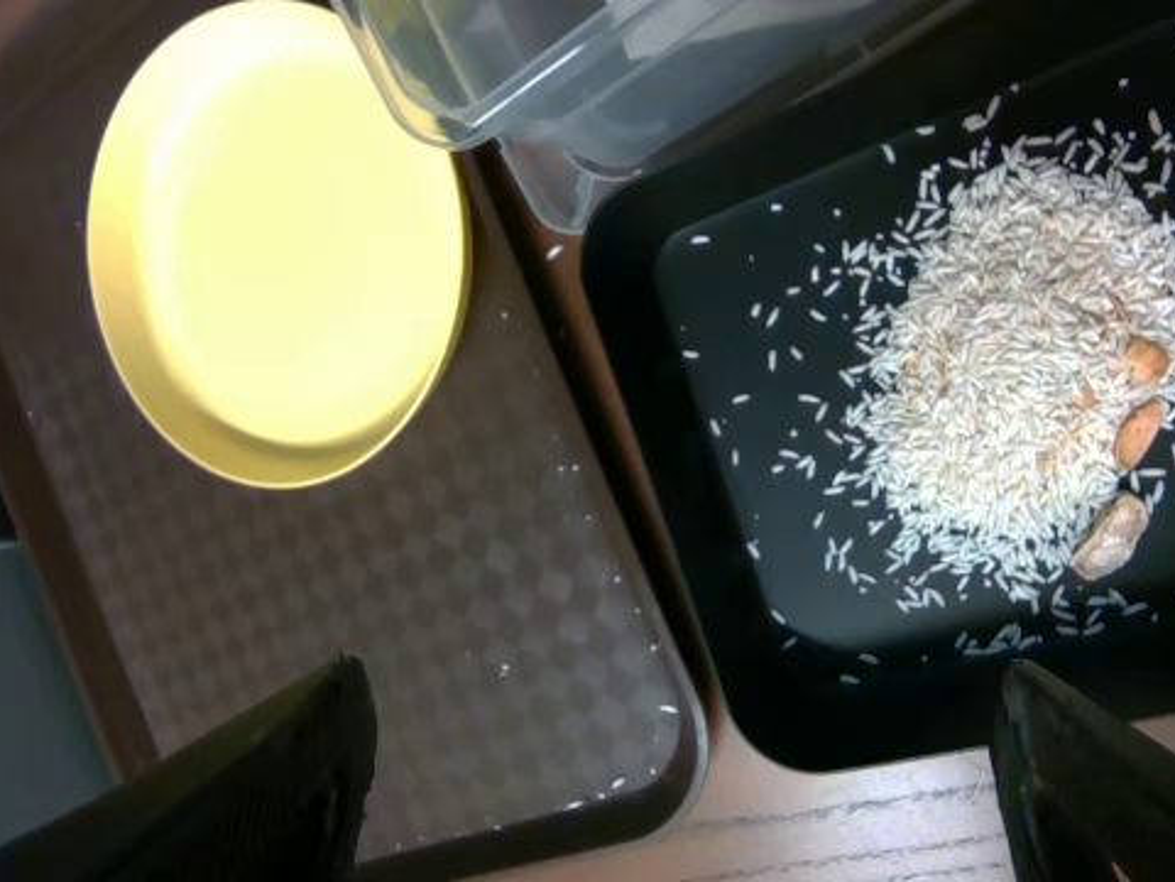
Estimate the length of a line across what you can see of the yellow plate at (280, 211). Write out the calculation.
Actual span: about 18.0 cm
Opposite edges: (131, 81), (405, 420)
Apparent span = sqrt((405 - 131)^2 + (420 - 81)^2) = 436 px
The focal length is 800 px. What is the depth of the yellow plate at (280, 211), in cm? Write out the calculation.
Distance from the camera = focal length * actual span / apparent span = 800 * 18.0 / 436 = 33.0 cm
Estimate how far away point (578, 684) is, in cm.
30.4
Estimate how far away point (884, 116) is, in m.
0.238
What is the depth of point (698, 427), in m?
0.276
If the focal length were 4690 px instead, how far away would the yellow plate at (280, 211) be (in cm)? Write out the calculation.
Distance from the camera = focal length * actual span / apparent span = 4690 * 18.0 / 436 = 193.6 cm
